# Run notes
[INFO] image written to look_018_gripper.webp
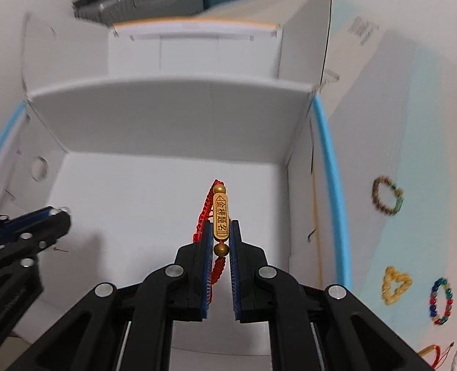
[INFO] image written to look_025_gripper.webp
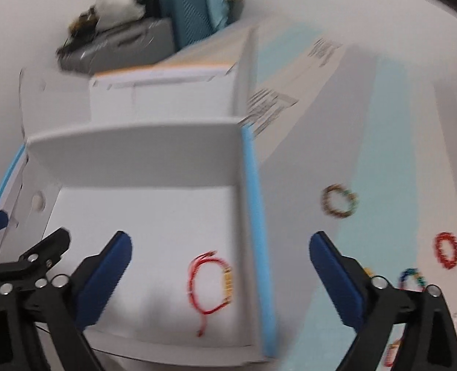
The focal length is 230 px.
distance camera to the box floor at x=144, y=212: 310 mm
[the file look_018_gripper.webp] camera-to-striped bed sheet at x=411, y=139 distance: 328 mm
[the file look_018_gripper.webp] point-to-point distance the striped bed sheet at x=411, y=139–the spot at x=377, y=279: 296 mm
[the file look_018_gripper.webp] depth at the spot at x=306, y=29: 201 mm
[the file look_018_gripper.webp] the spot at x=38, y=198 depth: 228 mm
